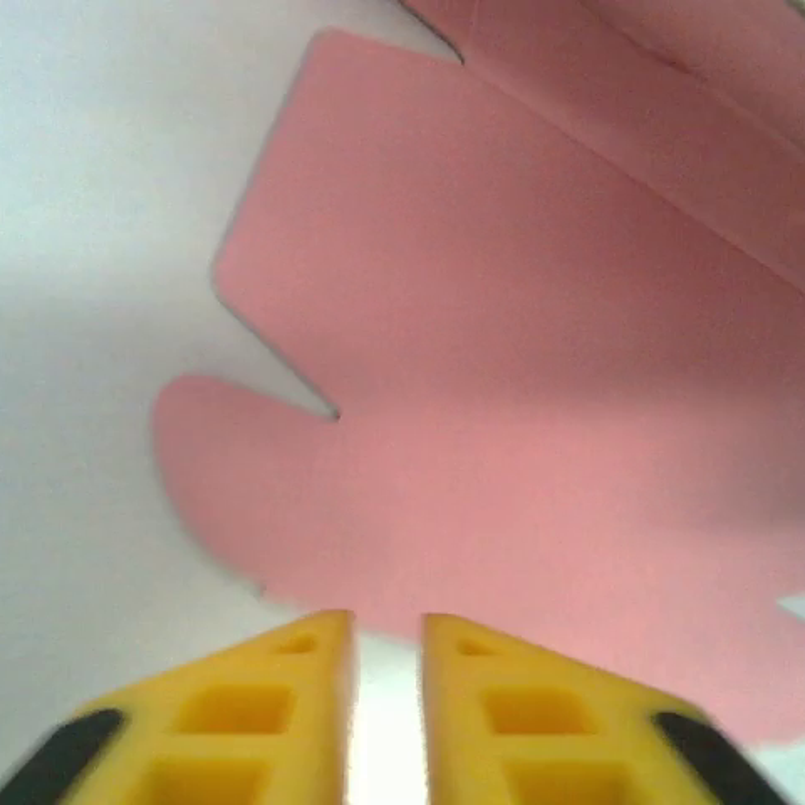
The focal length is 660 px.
Question: Is the gripper's aim off the sheet at (x=530, y=386) by no more than 2in? Reply YES or NO.
Answer: YES

